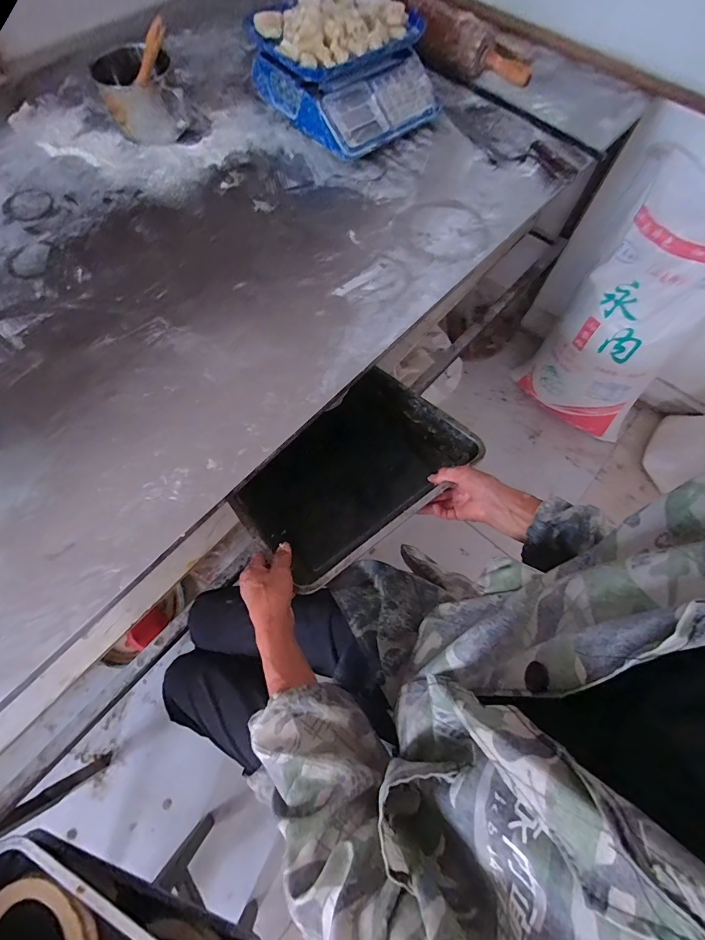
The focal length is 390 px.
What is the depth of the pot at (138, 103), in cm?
76.7
